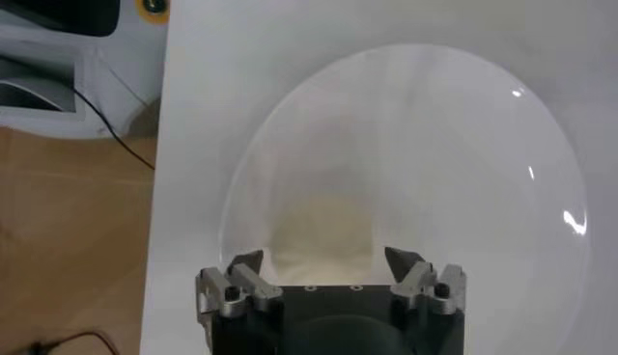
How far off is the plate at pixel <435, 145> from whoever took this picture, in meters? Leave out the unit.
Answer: 0.267
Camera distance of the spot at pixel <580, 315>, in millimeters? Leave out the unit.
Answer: 306
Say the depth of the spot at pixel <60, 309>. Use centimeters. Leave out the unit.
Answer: 93.5
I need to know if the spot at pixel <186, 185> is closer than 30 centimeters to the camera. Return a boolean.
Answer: True
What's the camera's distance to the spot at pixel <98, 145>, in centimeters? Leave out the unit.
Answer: 93.8
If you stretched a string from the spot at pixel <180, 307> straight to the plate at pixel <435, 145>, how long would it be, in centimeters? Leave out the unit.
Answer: 24.4
